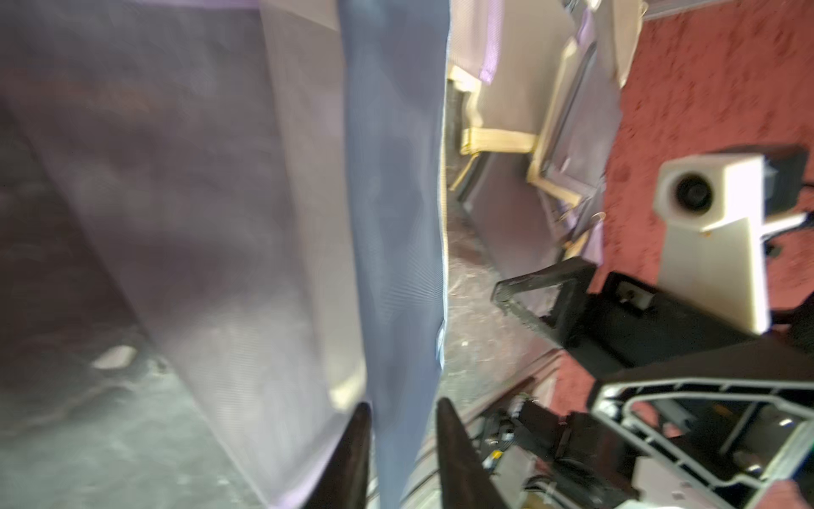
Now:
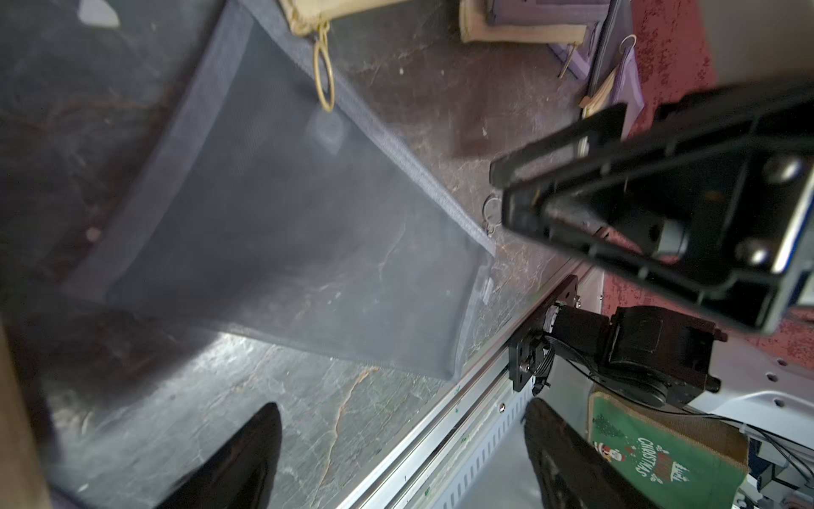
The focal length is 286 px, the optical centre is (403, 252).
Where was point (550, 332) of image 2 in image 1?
[516, 417]
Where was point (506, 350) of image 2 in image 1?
[481, 420]
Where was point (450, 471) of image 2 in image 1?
out of view
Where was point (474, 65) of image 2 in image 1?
[520, 195]
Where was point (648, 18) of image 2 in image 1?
[612, 207]
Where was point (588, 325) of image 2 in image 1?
[545, 420]
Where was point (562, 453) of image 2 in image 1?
on the gripper
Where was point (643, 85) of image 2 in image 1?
[603, 248]
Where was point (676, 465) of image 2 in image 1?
out of view
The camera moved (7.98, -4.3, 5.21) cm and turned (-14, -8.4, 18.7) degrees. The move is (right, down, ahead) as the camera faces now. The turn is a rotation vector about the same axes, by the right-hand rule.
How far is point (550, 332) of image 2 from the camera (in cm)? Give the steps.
Match in image 1: (516, 417)
Lens distortion: small, but non-square pixels can throw off triangulation
Depth ≈ 35.5 cm
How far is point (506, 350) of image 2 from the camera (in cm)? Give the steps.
Match in image 1: (481, 420)
Lens distortion: small, but non-square pixels can throw off triangulation
Depth ≈ 32.0 cm
